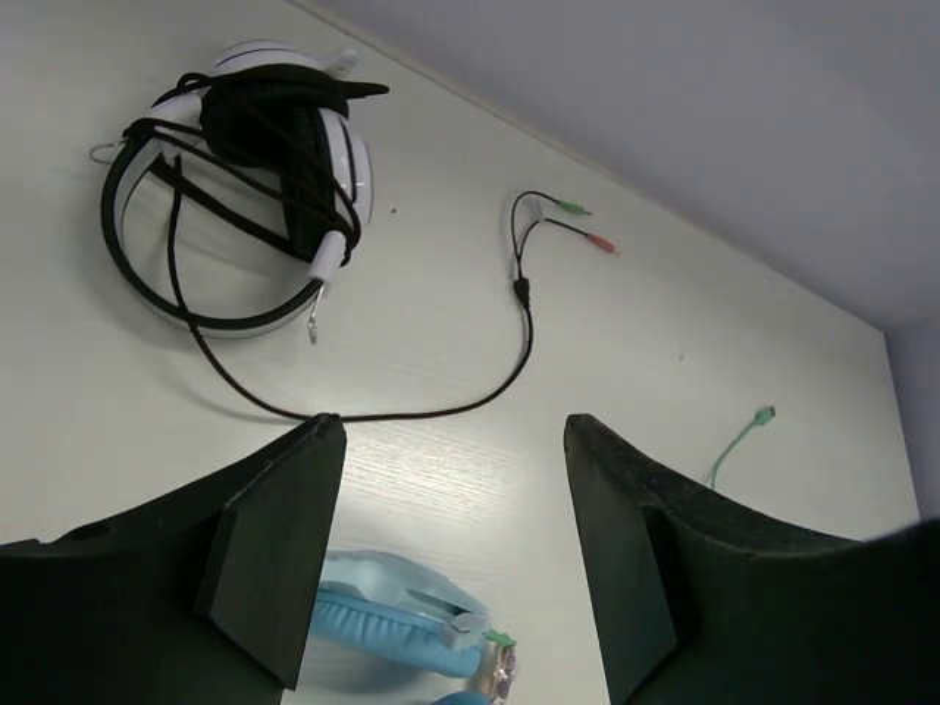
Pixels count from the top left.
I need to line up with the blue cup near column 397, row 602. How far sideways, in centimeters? 3.5 cm left
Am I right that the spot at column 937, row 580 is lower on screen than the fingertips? yes
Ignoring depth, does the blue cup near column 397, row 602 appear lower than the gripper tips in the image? yes
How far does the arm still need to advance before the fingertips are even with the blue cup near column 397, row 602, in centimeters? ~1.1 cm
